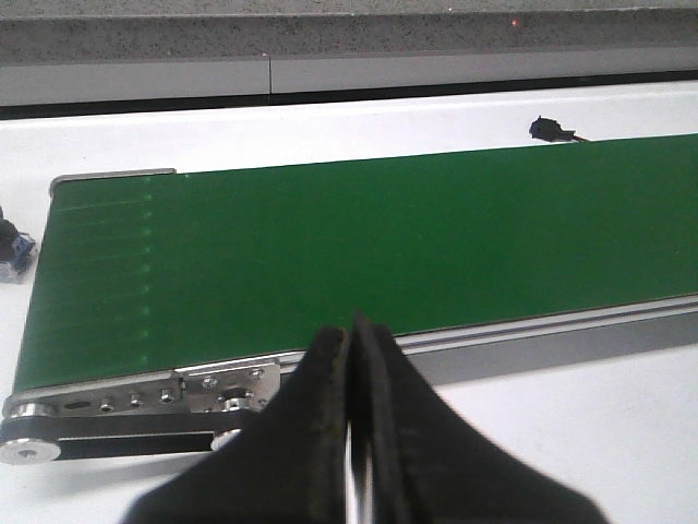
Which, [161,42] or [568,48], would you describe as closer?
[161,42]

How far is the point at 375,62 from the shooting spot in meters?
0.538

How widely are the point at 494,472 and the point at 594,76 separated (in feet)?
2.121

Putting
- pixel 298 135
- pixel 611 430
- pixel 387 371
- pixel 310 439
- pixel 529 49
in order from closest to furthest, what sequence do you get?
pixel 310 439 < pixel 387 371 < pixel 611 430 < pixel 298 135 < pixel 529 49

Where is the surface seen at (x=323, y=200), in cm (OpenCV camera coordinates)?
(-1.8, -2.6, 36.4)

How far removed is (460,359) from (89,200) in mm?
258

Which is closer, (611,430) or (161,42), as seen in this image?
(611,430)

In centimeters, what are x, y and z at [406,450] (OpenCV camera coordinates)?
(0.7, 2.8, 7.1)

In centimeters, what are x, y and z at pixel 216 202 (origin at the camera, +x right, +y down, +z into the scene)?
(-8.8, -2.3, 35.4)

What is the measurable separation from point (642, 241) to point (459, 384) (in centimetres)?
15.4

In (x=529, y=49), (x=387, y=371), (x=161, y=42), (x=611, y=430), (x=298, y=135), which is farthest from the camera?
(x=529, y=49)

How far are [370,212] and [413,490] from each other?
30.0 cm

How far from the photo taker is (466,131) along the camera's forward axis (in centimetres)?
54.3

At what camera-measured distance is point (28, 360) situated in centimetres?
27.2

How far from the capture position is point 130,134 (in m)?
0.496

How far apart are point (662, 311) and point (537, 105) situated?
0.310m

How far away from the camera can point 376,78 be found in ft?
1.822

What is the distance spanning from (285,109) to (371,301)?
29.6 cm

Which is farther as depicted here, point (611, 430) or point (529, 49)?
point (529, 49)

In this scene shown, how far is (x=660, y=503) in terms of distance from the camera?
31.4 cm

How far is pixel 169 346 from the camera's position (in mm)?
282

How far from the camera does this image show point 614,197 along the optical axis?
386mm

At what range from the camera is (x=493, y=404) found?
1.142ft
